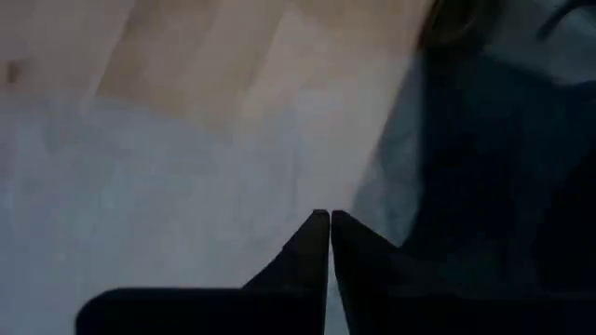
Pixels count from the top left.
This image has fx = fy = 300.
### Depth-wise, pixel (x=165, y=82) or pixel (x=390, y=175): which comes first?
Pixel (x=165, y=82)

### Find the distance between pixel (x=247, y=73) and the camera.
0.209 meters

### Tell me the distance from the viewpoint to pixel (x=209, y=220).
0.211 meters

### Pixel (x=82, y=271) is how far from the camera?
0.184 meters

### How far from the camera would you say pixel (x=250, y=224) is?
0.223 meters

### How far into the scene is pixel (x=108, y=257), counting from the camera?
0.189 meters

### need distance pixel (x=250, y=224) to pixel (x=209, y=220)
0.030 meters

